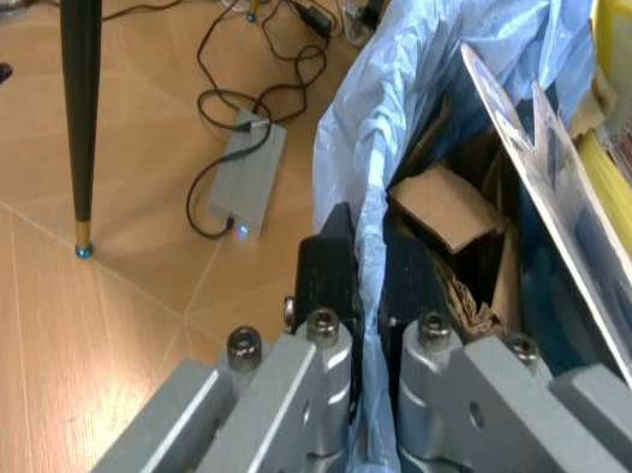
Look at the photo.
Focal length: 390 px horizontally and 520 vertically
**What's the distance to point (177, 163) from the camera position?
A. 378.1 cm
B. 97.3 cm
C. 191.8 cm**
B

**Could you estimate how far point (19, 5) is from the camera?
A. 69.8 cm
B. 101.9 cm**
B

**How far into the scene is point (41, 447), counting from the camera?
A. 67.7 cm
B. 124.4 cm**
A

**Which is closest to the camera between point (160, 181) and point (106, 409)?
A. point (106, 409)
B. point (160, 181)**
A

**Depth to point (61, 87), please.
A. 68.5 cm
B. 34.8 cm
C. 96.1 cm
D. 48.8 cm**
C

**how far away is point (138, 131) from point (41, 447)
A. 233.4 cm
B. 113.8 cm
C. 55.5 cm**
C

